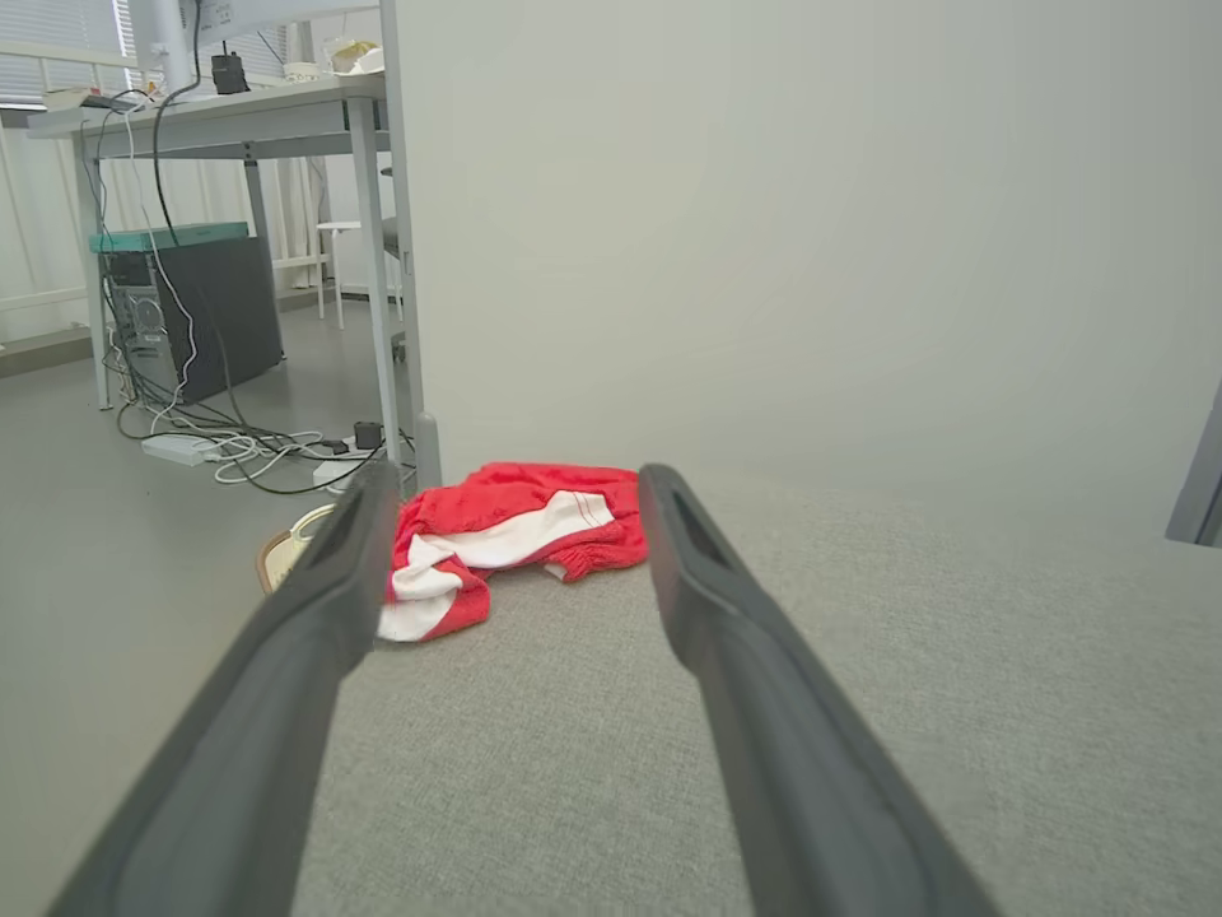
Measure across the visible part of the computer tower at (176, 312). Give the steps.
True size ≈ 47.2 cm
Endpoints: (114, 326), (272, 292)
Apparent size = √((272 − 114)² + (326 − 292)²) = 162 px
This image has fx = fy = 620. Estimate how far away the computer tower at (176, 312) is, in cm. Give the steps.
Distance from the camera = focal length × true size / apparent size = 620 × 47.2 / 162 = 180.6 cm
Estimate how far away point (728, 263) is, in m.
0.75
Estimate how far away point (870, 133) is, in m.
0.65
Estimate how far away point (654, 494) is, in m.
0.10
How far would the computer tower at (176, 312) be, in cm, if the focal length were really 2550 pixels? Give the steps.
Distance from the camera = focal length × true size / apparent size = 2550 × 47.2 / 162 = 743.0 cm
